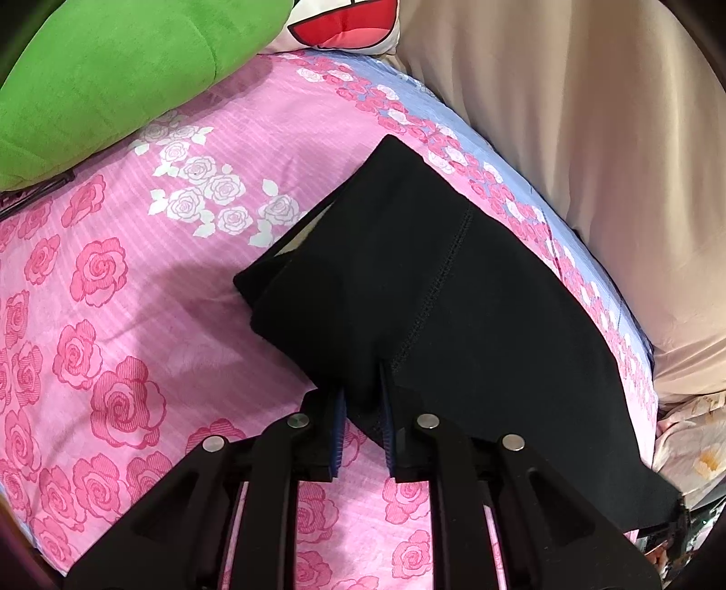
closer to camera: the spot at (x=429, y=342) or the spot at (x=341, y=298)?
Going with the spot at (x=341, y=298).

closer to camera: the spot at (x=379, y=283) or the spot at (x=334, y=157)?
Going with the spot at (x=379, y=283).

closer to camera: the spot at (x=183, y=189) or the spot at (x=538, y=336)?
Going with the spot at (x=183, y=189).

What's the distance to the spot at (x=417, y=318) from the camera position?
It's about 14.9 centimeters away.

For the log: distance between the spot at (x=183, y=189) and the spot at (x=538, y=336)?
approx 27.3 centimeters

Determine the distance from the spot at (x=379, y=283) to the spot at (x=429, y=342).
It's about 4.4 centimeters.

